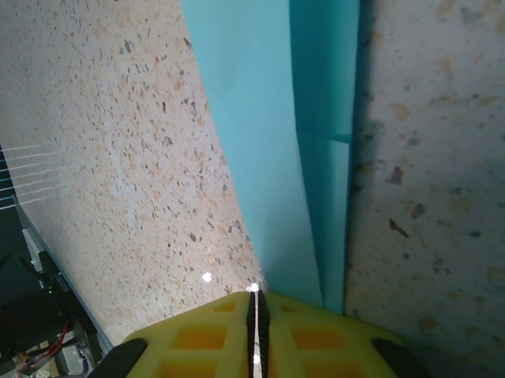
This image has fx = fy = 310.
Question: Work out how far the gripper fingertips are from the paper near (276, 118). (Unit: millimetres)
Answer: 57

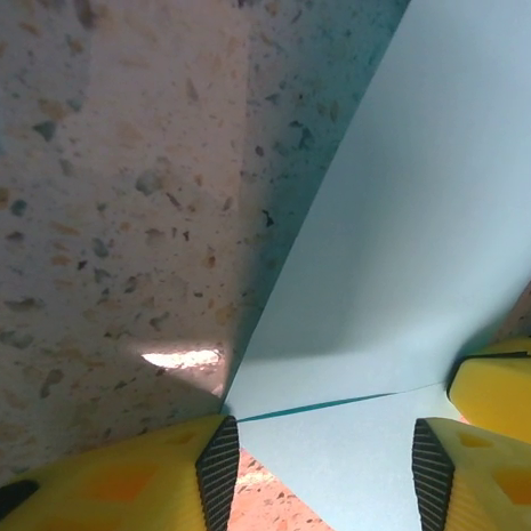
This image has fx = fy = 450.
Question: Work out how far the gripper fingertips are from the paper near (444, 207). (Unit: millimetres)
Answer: 60

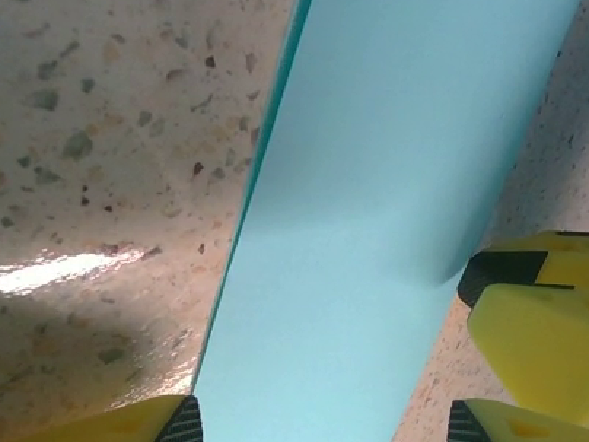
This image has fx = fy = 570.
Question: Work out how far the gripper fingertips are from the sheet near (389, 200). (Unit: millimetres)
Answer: 52

